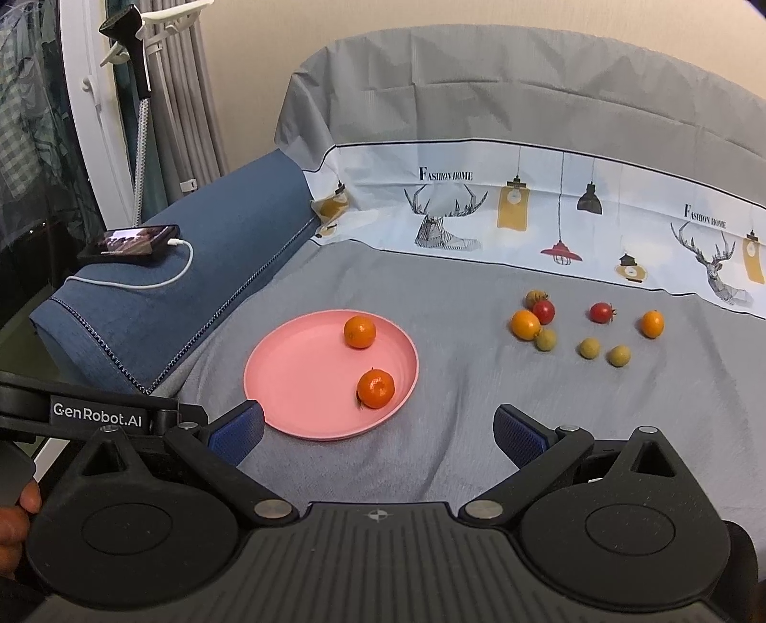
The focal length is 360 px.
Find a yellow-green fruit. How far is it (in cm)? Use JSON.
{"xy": [589, 349], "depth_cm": 38.9}
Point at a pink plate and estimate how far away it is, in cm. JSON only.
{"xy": [301, 373], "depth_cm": 40.9}
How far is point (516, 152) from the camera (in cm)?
59.6
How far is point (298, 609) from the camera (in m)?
0.034
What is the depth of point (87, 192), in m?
1.320
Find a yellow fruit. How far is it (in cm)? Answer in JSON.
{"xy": [546, 338], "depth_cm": 40.6}
